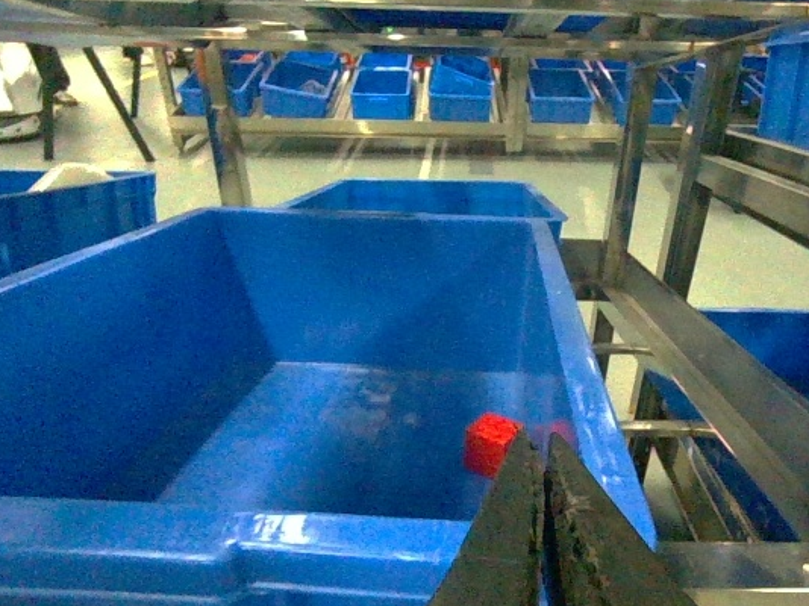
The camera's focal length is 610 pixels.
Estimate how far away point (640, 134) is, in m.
0.95
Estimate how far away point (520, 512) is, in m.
0.08
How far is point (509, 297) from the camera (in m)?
0.62
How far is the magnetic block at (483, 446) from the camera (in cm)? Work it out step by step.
Real span ≈ 5.0 cm
Opposite edges: (471, 470), (500, 415)
Span in the image = √((500 - 471)² + (470 - 415)²) = 62 px
Distance = focal length · real span / span in the image = 610 · 5.0 / 62 = 49.2 cm
